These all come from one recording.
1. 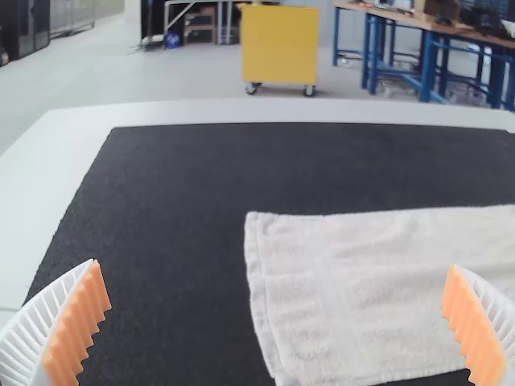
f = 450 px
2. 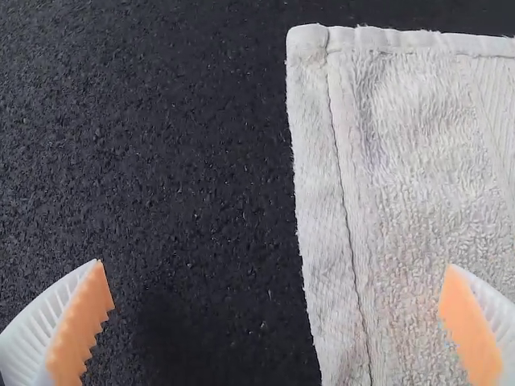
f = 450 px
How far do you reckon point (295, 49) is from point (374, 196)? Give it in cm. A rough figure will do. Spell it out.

Six centimetres.

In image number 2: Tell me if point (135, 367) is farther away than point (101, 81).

Nope.

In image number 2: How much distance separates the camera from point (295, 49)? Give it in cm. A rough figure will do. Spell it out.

Fourteen centimetres.

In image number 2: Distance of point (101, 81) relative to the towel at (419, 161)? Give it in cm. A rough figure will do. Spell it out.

Eleven centimetres.

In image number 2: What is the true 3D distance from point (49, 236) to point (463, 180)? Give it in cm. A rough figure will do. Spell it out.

Thirteen centimetres.

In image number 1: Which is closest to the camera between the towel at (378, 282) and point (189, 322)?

Point (189, 322).

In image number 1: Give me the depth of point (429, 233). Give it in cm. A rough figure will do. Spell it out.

Fifty-three centimetres.

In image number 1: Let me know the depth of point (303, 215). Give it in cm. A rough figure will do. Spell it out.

Fifty-six centimetres.

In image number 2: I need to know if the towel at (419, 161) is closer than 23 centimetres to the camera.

Yep.

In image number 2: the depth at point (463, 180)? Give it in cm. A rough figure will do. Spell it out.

Twelve centimetres.

